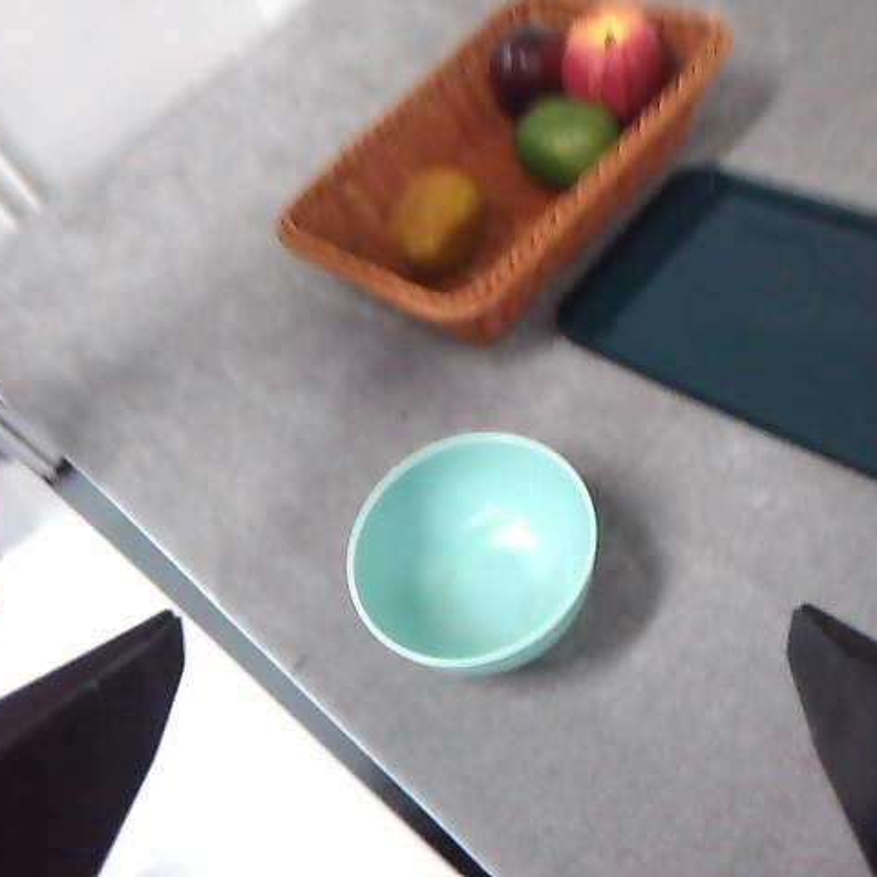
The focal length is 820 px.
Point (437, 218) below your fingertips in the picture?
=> no
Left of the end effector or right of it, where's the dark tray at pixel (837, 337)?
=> right
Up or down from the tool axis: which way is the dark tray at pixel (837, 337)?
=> down
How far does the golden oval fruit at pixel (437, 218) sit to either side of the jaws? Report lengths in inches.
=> left 1.2 in
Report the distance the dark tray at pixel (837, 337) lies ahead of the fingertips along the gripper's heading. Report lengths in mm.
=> 340 mm
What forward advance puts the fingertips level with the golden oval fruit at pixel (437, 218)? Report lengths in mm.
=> 430 mm
